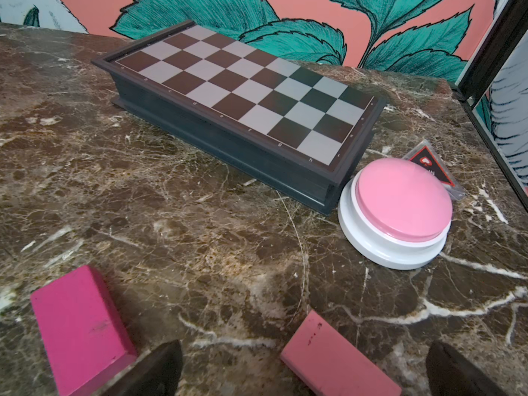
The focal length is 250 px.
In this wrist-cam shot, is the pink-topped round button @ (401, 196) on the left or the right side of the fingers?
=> right
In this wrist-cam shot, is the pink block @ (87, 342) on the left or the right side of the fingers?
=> left
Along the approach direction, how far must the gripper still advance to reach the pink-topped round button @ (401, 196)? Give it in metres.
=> approx. 0.105 metres
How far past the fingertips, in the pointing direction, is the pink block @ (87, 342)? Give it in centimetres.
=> approx. 2.4 centimetres
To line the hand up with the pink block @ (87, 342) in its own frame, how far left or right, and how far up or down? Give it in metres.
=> 0.111 metres to the left, 0.026 metres down
